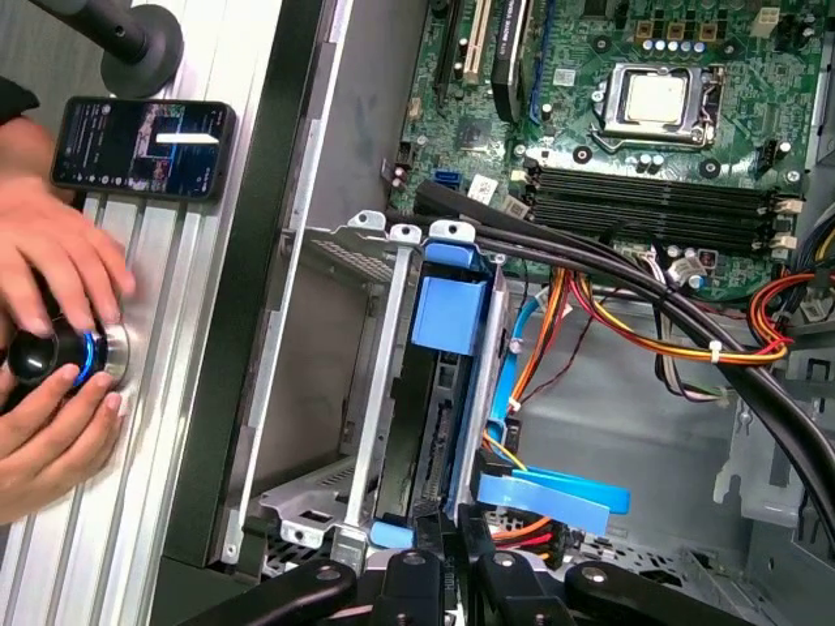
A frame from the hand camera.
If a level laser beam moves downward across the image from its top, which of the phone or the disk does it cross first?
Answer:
The phone
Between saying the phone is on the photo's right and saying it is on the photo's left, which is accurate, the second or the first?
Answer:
The second
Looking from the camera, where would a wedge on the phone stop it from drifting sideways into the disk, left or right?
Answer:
Right
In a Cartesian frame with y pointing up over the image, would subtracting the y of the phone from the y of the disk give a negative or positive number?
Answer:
Negative
